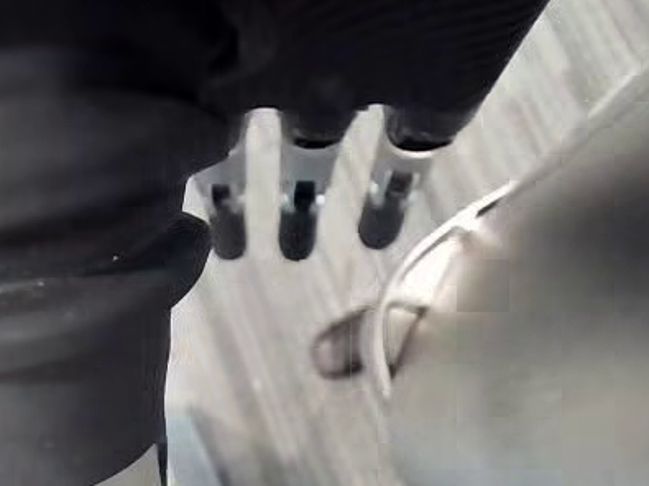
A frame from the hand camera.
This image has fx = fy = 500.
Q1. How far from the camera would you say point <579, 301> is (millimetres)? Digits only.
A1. 128

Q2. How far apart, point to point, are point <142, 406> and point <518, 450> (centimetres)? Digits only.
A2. 10.3

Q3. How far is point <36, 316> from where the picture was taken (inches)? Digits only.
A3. 1.9

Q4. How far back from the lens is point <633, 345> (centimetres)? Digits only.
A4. 11.0

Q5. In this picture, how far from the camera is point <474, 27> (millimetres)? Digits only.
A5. 84

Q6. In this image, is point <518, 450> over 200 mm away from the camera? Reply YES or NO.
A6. NO

